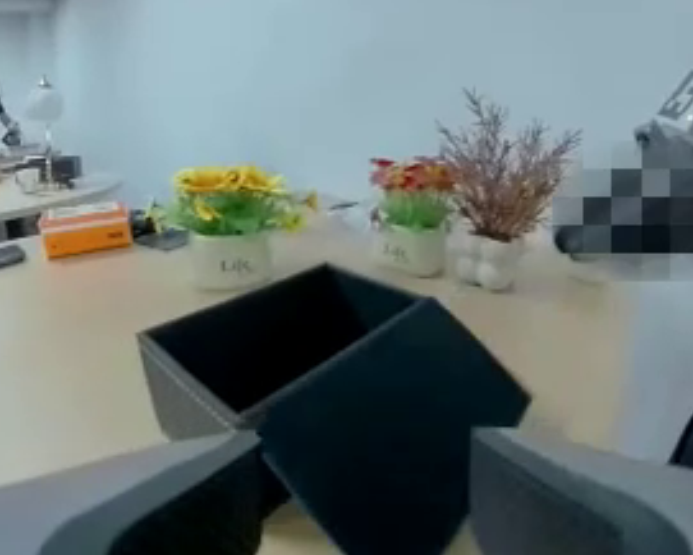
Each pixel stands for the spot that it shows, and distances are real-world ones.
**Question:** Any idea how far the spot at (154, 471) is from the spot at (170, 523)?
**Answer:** Estimated: 1.6 cm.

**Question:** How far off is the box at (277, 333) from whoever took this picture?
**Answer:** 35.3 cm.

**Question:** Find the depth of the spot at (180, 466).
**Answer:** I'd say 9.6 cm.

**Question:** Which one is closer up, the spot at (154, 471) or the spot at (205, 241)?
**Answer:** The spot at (154, 471), I think.

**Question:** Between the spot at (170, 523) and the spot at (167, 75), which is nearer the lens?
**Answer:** Looks like the spot at (170, 523).

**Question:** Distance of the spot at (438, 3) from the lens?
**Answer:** Roughly 87.5 cm from the viewpoint.

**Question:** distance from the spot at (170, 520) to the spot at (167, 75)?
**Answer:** Around 232.4 cm, point to point.

